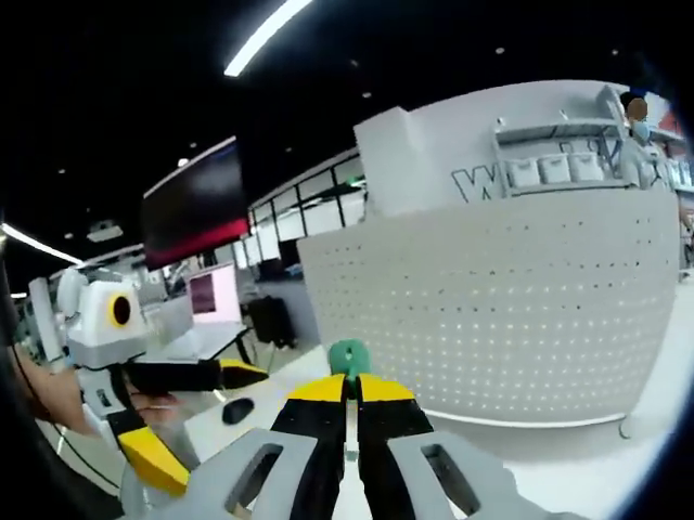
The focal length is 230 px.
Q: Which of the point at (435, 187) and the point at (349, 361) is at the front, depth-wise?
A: the point at (349, 361)
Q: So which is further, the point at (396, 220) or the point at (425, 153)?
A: the point at (425, 153)
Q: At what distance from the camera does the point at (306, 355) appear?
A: about 0.72 metres
